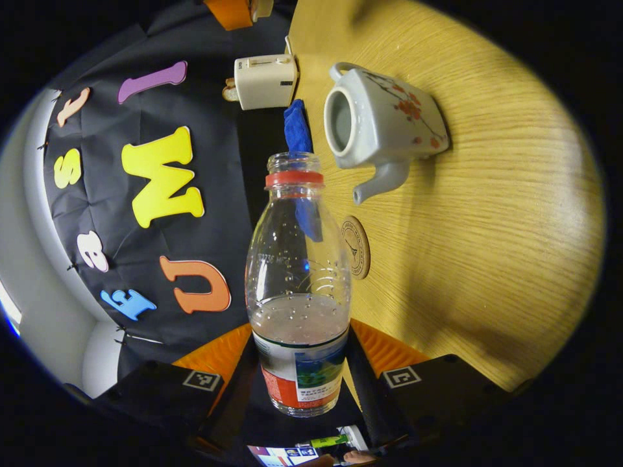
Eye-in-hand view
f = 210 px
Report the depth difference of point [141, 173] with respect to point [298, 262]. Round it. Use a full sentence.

Point [141, 173] sits deeper in the scene than point [298, 262], by 39 cm.

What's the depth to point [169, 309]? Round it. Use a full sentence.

Relative to the camera, point [169, 309] sits at a depth of 67 cm.

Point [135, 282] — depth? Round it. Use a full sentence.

The distance from the camera to point [135, 282] comes out to 62 cm.

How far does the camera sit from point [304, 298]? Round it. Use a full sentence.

The photo places point [304, 298] at a depth of 9 cm.

